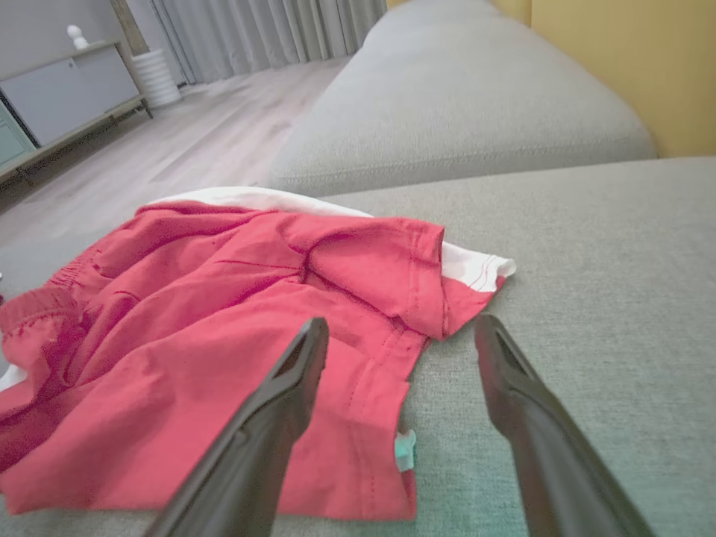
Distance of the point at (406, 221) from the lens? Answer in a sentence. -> The point at (406, 221) is at a depth of 21.9 cm.
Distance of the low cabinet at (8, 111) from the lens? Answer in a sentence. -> The low cabinet at (8, 111) is at a depth of 189.0 cm.
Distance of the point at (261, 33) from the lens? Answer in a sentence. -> The point at (261, 33) is at a depth of 333.6 cm.
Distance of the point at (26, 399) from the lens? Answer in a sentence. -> The point at (26, 399) is at a depth of 17.1 cm.
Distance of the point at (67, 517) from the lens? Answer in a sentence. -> The point at (67, 517) is at a depth of 15.9 cm.
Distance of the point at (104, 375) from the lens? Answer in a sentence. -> The point at (104, 375) is at a depth of 18.9 cm.
